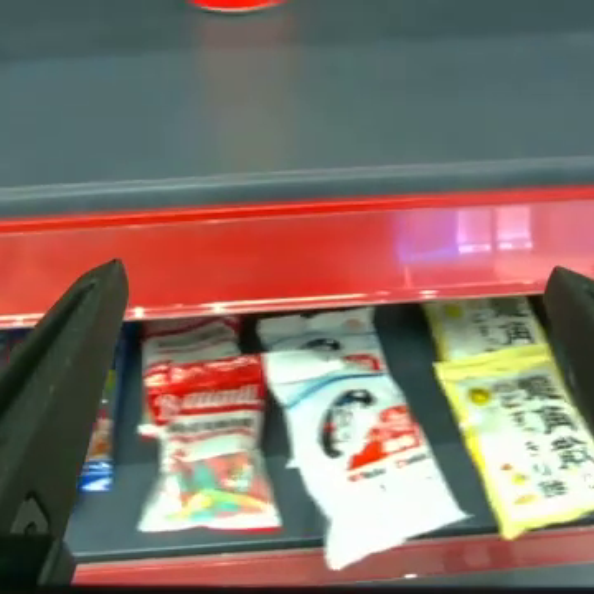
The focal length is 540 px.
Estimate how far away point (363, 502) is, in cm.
46.7
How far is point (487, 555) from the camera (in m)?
0.485
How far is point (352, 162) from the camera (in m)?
0.197
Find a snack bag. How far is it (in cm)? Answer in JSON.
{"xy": [543, 469], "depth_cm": 50.1}
